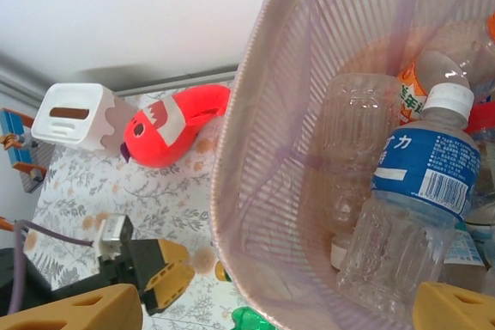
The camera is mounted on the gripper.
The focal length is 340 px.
For the white-capped bottle, the width is 6 centimetres.
The distance between the lens and the white-capped bottle is 21 centimetres.
Physically, the white-capped bottle is about 16 centimetres in length.
